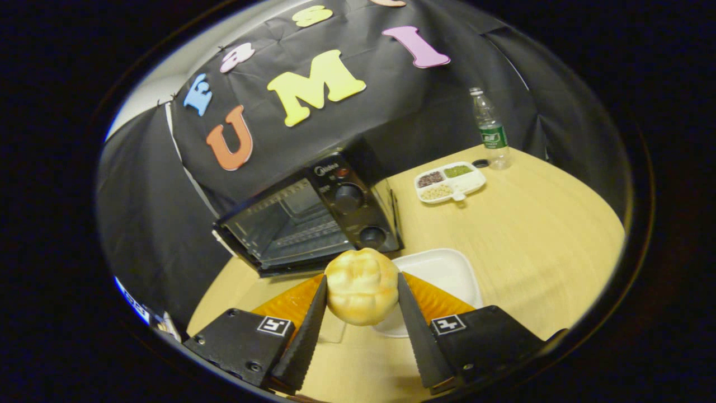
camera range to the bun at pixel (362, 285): 11.8 cm.
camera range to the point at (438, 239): 26.4 cm.
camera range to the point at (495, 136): 27.0 cm.
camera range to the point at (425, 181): 42.3 cm.
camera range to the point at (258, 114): 58.8 cm.
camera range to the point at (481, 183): 30.4 cm.
